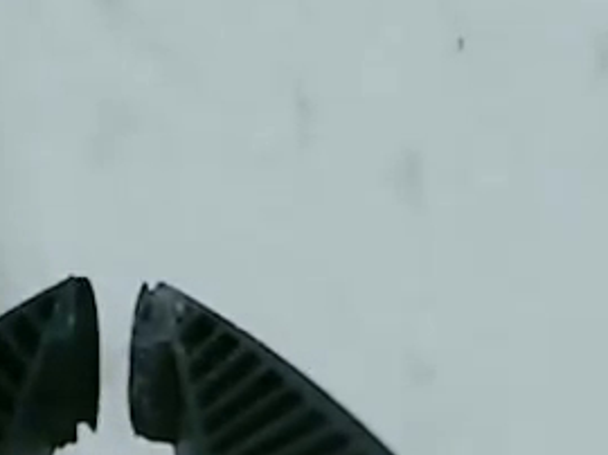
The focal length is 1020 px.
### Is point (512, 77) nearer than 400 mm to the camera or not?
yep

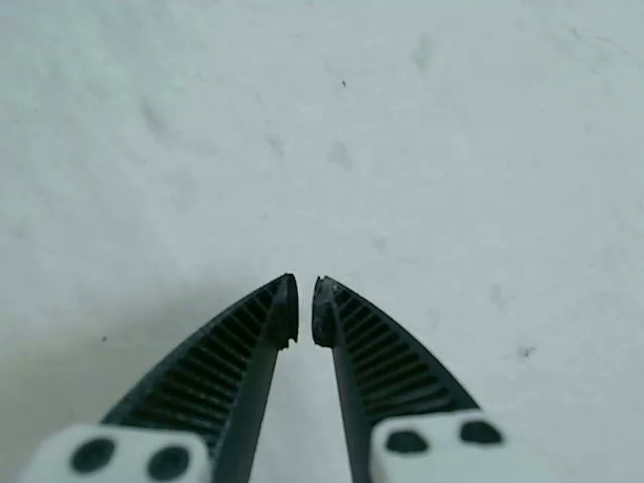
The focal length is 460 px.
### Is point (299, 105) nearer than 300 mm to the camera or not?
yep

